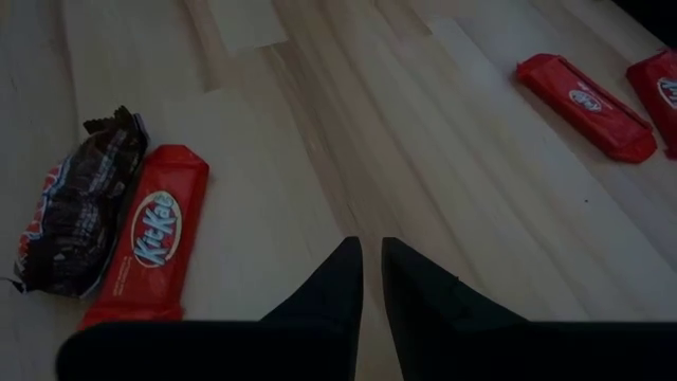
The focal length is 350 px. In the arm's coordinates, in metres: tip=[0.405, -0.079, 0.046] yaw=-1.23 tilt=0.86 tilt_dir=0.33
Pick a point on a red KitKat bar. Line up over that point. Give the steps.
Red KitKat bar: pixel (652, 74)
Going straight down, the gripper lands at: (363, 291)
Gap right in the image: about 0.188 m
Gap up in the image: about 0.136 m
Image right, in the arm's axes = (cos(yaw), sin(yaw)) = (cos(-1.23), sin(-1.23)) = (0.334, -0.942)
Image up, in the arm's axes = (-sin(yaw), cos(yaw)) = (0.942, 0.334)
Move = gap right * image right + gap up * image up = 0.188 * (0.334, -0.942) + 0.136 * (0.942, 0.334) = (0.191, -0.132) m
Target = tip + move = (0.405, -0.079) + (0.191, -0.132) = (0.596, -0.211) m
Length of the move = sqrt(0.191^2 + (-0.132)^2) = 0.232 m
Already lined up (within 0.02 m)? 0.232 >= 0.02, so no
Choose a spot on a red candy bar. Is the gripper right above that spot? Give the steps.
Red candy bar: pixel (615, 128)
Going straight down, the gripper lands at: (363, 291)
Gap right in the image: about 0.148 m
Gap up in the image: about 0.091 m
Image right, in the arm's axes = (cos(yaw), sin(yaw)) = (cos(-1.23), sin(-1.23)) = (0.334, -0.942)
Image up, in the arm's axes = (-sin(yaw), cos(yaw)) = (0.942, 0.334)
Move = gap right * image right + gap up * image up = 0.148 * (0.334, -0.942) + 0.091 * (0.942, 0.334) = (0.135, -0.109) m
Target = tip + move = (0.405, -0.079) + (0.135, -0.109) = (0.540, -0.188) m
Length of the move = sqrt(0.135^2 + (-0.109)^2) = 0.174 m
Lined up (within 0.02 m)? 0.174 >= 0.02, so no
